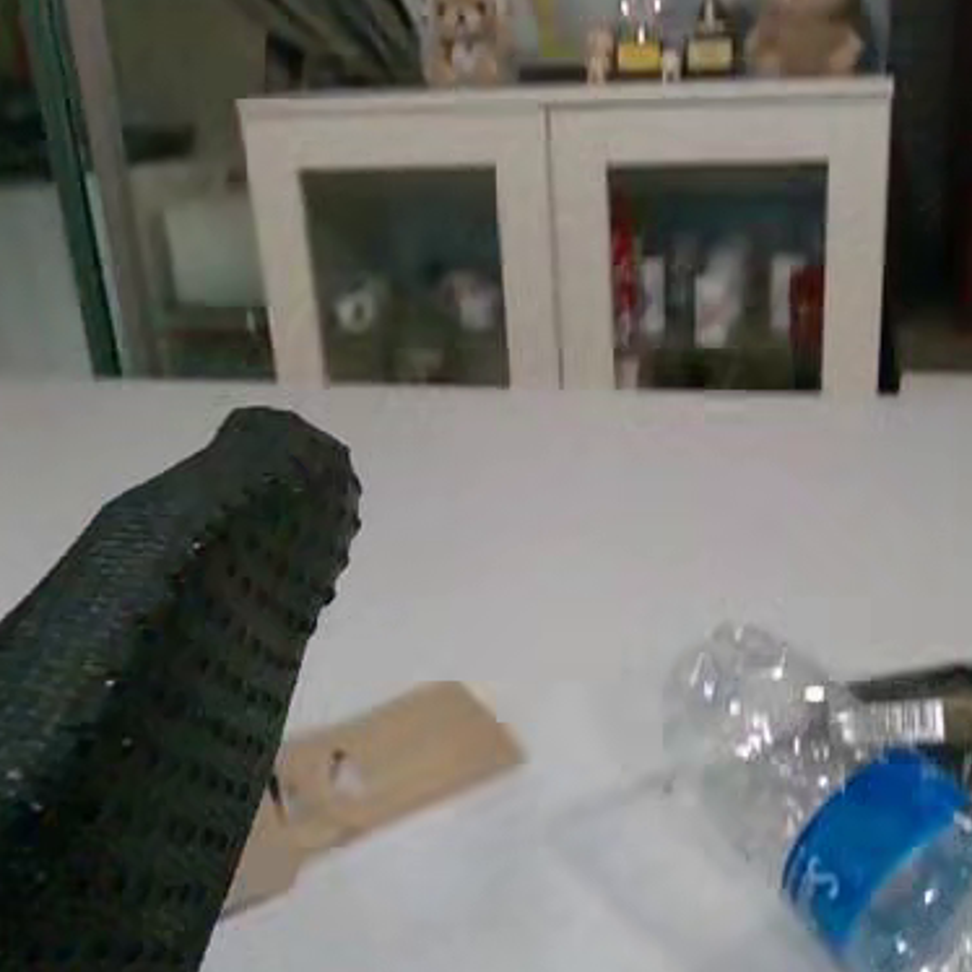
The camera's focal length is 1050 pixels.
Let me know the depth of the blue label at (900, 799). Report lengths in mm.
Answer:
around 245 mm
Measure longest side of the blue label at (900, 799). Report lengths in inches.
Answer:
around 1.8 in
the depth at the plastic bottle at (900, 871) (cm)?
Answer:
around 23.9 cm
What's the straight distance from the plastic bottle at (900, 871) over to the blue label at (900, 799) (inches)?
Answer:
around 0.6 in
